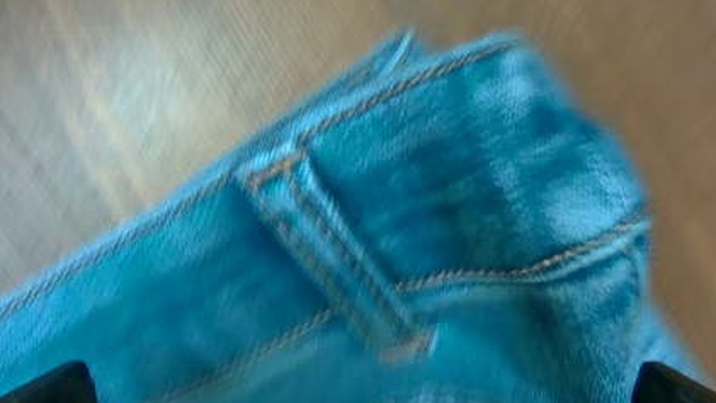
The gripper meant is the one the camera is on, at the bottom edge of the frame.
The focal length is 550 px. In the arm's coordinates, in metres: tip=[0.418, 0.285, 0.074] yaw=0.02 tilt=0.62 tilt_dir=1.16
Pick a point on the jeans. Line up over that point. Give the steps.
Jeans: at (361, 329)
Going straight down, the gripper lands at: (290, 326)
Error right in the image ~ 0.023 m
Error up in the image ~ -0.001 m
Image right, in the arm's axes = (cos(yaw), sin(yaw)) = (cos(0.02), sin(0.02)) = (1.000, 0.020)
Image up, in the arm's axes = (-sin(yaw), cos(yaw)) = (-0.020, 1.000)
Move = error right * image right + error up * image up = 0.023 * (1.000, 0.020) + (-0.001) * (-0.020, 1.000) = (0.023, -0.001) m
Target = tip + move = (0.418, 0.285) + (0.023, -0.001) = (0.441, 0.284) m
Distance to move = sqrt(0.023**2 + (-0.001)**2) = 0.023 m
Lined up already (within 0.02 m)? 0.023 >= 0.02, so no
